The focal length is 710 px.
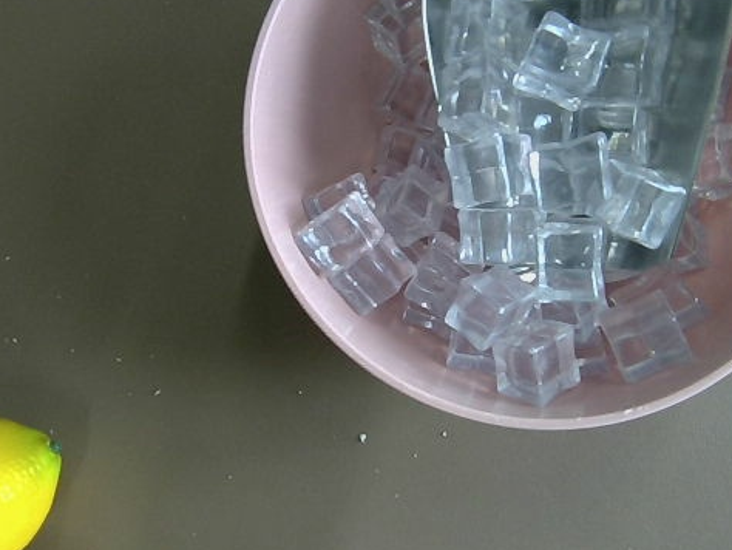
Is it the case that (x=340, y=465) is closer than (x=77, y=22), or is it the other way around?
(x=340, y=465)

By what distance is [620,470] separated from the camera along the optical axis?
32.1 cm

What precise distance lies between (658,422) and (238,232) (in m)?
0.21

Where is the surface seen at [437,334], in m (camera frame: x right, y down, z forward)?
(0.029, 0.024, 0.293)

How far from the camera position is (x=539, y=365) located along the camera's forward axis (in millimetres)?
248

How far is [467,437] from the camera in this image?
1.068ft

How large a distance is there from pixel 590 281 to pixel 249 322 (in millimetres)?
161

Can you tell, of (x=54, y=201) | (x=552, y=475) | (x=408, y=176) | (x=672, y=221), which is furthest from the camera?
(x=54, y=201)

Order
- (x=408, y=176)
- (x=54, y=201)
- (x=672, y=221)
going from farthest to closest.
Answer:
(x=54, y=201) → (x=408, y=176) → (x=672, y=221)

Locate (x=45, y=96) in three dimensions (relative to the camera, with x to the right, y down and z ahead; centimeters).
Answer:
(-15.6, -8.7, 34.8)

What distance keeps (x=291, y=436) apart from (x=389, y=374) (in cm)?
11.5

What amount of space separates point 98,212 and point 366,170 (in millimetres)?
132

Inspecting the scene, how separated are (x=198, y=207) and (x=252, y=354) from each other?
7.5 cm

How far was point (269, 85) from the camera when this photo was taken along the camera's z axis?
0.25 metres

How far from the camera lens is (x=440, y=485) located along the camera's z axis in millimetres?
325

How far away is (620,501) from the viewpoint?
320mm

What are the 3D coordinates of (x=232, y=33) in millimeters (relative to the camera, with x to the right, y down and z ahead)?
(-64, -116, 346)

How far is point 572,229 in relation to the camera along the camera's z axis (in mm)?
242

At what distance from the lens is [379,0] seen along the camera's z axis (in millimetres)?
282

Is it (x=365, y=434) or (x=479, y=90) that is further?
(x=365, y=434)

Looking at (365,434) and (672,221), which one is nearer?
(672,221)

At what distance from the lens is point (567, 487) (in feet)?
1.06

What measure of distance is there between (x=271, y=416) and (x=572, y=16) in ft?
0.69
